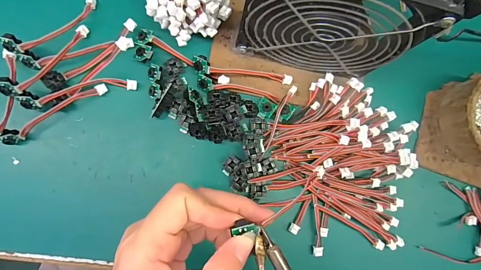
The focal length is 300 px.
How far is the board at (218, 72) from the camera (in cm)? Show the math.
Edges: (192, 63), (290, 85)
Actual size: about 8.7 cm
Size in pixels = sqrt((290 - 192)^2 + (85 - 63)^2) = 100 px
Depth = focal length * actual size / size in pixels = 300 * 8.7 / 100 = 26.1 cm
